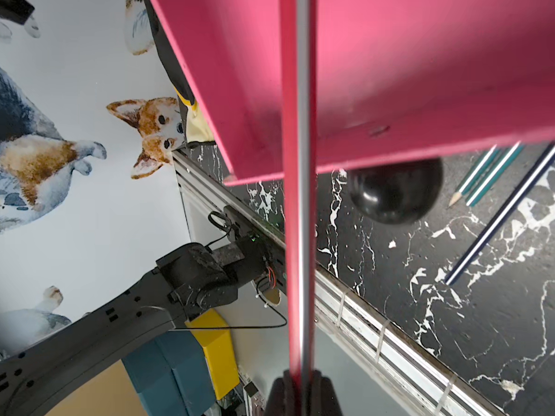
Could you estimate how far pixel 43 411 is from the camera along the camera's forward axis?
1.096 feet

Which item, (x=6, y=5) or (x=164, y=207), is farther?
(x=164, y=207)

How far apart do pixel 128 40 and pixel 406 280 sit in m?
0.570

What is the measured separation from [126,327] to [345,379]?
0.295m

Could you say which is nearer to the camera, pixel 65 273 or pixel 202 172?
pixel 202 172

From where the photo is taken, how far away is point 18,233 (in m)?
0.577

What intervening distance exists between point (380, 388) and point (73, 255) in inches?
23.70

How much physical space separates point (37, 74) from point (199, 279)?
1.294 ft

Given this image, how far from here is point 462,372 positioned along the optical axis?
26.9 cm

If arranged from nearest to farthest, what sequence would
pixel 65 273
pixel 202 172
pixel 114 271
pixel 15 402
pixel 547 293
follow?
pixel 547 293
pixel 15 402
pixel 202 172
pixel 65 273
pixel 114 271

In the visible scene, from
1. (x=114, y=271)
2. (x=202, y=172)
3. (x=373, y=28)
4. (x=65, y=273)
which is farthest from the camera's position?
(x=114, y=271)

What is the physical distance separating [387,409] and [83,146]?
0.621 meters

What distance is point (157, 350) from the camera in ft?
2.439

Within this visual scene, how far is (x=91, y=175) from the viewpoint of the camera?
61.2cm

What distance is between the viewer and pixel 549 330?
0.650 feet

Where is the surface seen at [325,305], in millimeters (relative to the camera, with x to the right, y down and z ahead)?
(66, 122, 413)

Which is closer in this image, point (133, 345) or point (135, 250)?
point (133, 345)

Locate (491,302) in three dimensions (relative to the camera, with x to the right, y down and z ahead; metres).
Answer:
(0.166, 0.068, 0.225)

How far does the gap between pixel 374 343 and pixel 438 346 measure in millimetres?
88

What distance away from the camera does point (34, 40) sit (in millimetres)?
495

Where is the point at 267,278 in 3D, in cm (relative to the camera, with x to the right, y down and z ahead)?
(-1.3, 10.1, 48.2)

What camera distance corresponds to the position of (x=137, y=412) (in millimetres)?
1108

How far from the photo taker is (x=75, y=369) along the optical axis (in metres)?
0.338
